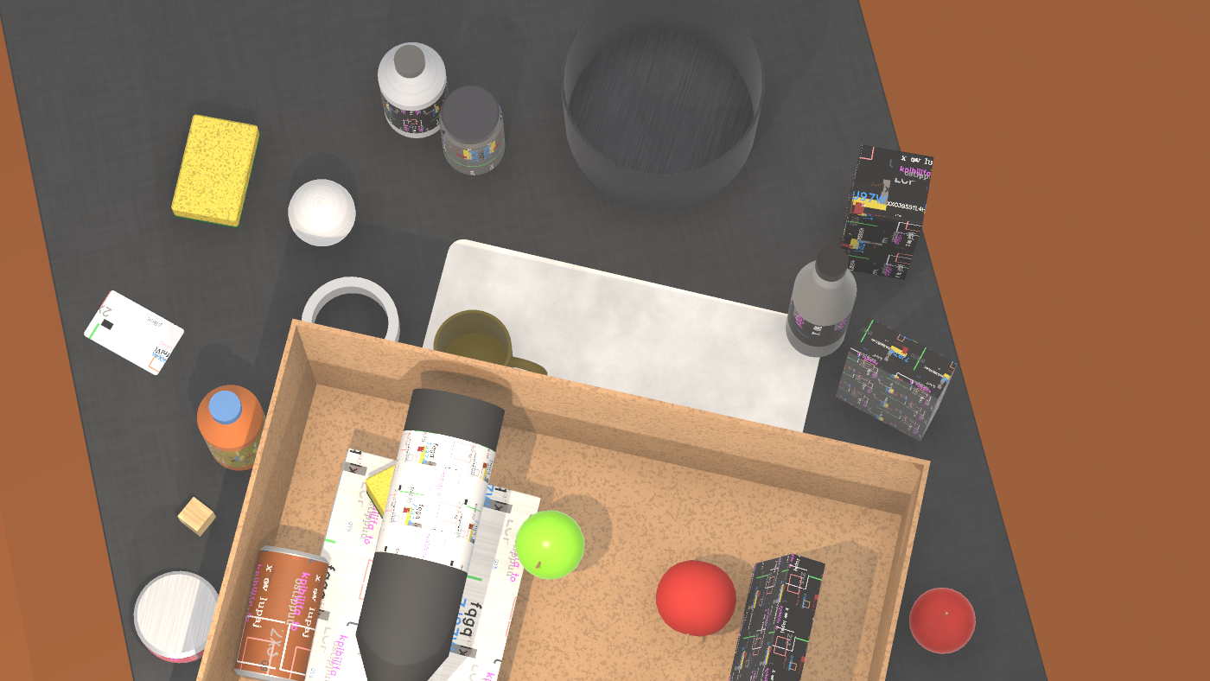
Relative to the camera, the surface at 568,654 sits at a depth of 3.05 m.
The distance from the camera to the surface at 532,476 is 3.09 m.
From the viewpoint of this photo, the cube located at 196,516 is 3.06 m away.
The sponge located at 215,171 appears at a camera distance of 3.15 m.
From the viewpoint of this photo, the bottle located at 412,89 is 3.08 m away.
In camera coordinates, the surface at 140,291 has a depth of 3.15 m.
The camera sees the surface at 809,544 at a depth of 3.08 m.
